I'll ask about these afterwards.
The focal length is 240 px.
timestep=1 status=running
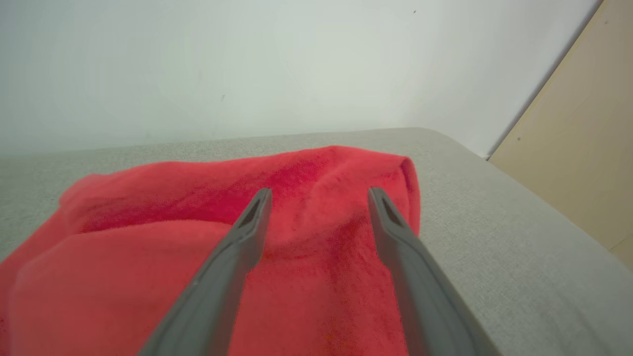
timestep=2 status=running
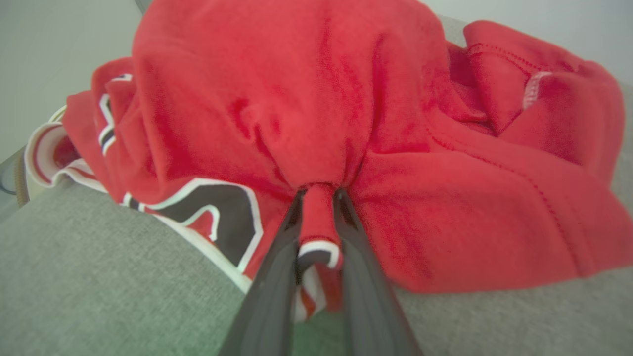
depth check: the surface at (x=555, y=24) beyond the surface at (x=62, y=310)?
yes
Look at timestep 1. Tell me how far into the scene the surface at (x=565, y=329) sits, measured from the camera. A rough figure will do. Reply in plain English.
The estimated depth of the surface at (x=565, y=329) from the camera is 0.22 m.
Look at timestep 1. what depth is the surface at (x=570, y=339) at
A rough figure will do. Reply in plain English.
The surface at (x=570, y=339) lies at roughly 0.21 m from the camera.
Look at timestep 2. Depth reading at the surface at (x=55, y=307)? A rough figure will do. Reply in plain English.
The depth of the surface at (x=55, y=307) is 0.08 m.
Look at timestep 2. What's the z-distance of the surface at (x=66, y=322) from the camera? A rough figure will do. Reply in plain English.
The surface at (x=66, y=322) lies at roughly 0.08 m from the camera.
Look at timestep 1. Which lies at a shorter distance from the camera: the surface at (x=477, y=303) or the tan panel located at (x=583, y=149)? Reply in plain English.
Between the surface at (x=477, y=303) and the tan panel located at (x=583, y=149), the lens is nearest to the surface at (x=477, y=303).
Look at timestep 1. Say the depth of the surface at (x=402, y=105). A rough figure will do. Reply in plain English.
The surface at (x=402, y=105) has a depth from the camera of 0.66 m.
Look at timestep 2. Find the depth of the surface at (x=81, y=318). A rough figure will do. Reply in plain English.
The camera is separated from the surface at (x=81, y=318) by 0.08 m.
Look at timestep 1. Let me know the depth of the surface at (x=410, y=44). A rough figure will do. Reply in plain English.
The camera sees the surface at (x=410, y=44) at a depth of 0.55 m.
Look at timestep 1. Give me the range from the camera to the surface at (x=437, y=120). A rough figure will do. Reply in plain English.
The camera sees the surface at (x=437, y=120) at a depth of 0.78 m.
